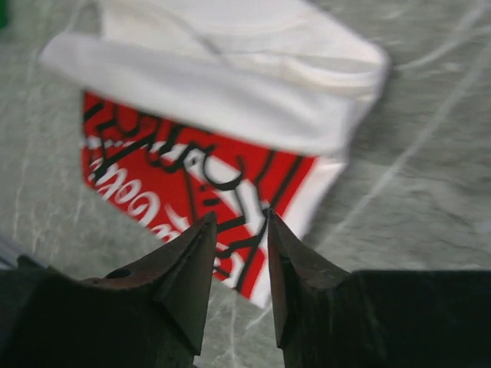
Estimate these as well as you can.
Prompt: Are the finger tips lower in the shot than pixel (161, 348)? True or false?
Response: False.

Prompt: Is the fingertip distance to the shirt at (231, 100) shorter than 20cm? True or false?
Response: True.

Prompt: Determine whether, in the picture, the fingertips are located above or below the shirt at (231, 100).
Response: Below.

